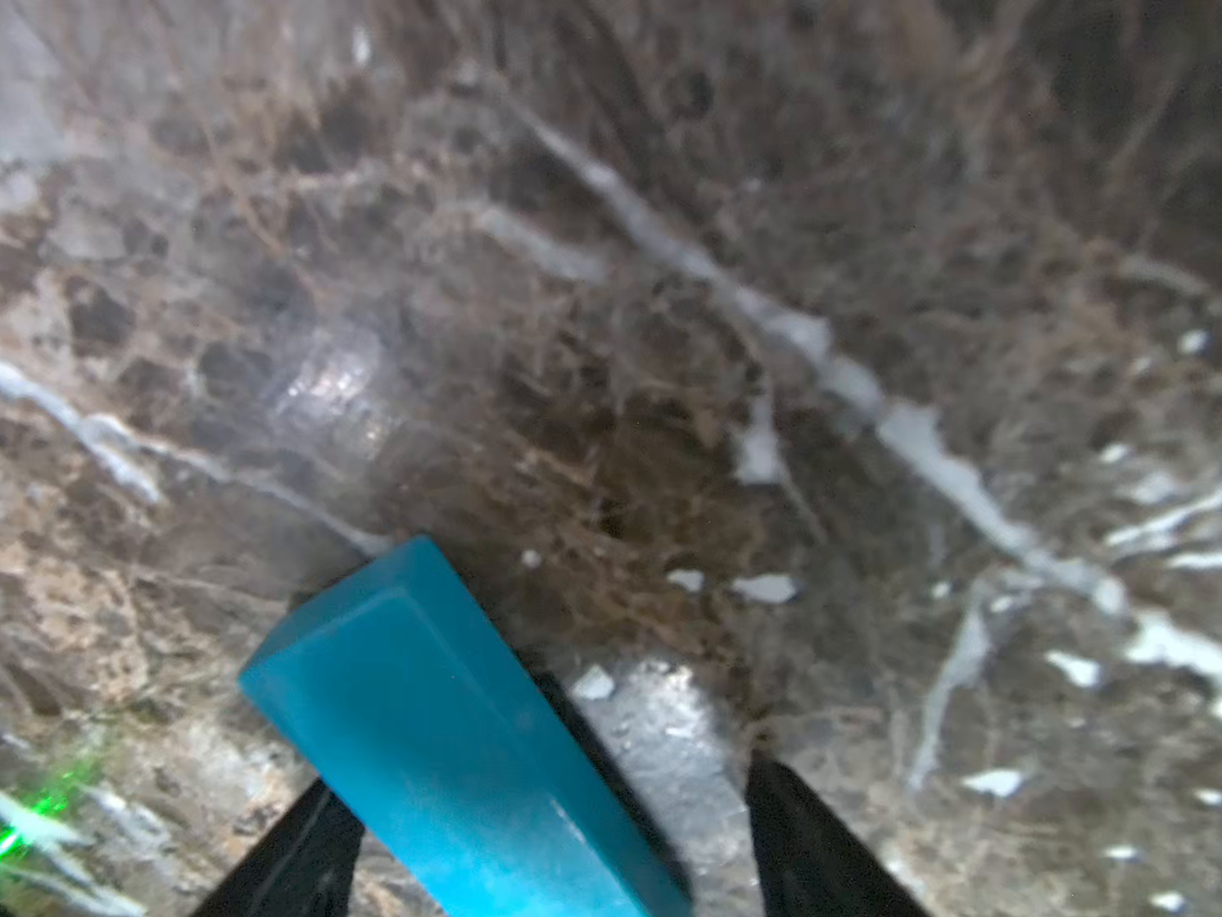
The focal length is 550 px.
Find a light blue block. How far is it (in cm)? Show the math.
Location: (388, 681)
Opposite edges: (402, 862), (574, 740)
Size in pixels = sqrt((574 - 402)^2 + (862 - 740)^2) = 211 px
Real size ≈ 3.0 cm
Distance from the camera = focal length * real size / size in pixels = 550 * 3.0 / 211 = 7.8 cm
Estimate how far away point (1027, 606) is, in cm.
7.9
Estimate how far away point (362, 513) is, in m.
0.080
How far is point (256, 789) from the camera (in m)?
0.100
